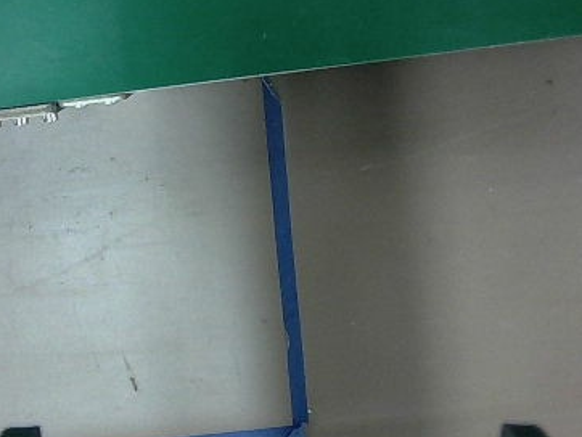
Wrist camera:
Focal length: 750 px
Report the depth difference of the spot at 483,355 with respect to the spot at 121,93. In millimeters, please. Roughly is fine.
The depth offset of the spot at 483,355 relative to the spot at 121,93 is 137 millimetres.
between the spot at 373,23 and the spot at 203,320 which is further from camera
Out of the spot at 373,23 and the spot at 203,320, the one further from the camera is the spot at 203,320.
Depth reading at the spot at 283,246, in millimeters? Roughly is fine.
In this image, the depth of the spot at 283,246 is roughly 454 millimetres.
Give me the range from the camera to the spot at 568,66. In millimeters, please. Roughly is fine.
As far as I can tell, the spot at 568,66 is 443 millimetres from the camera.
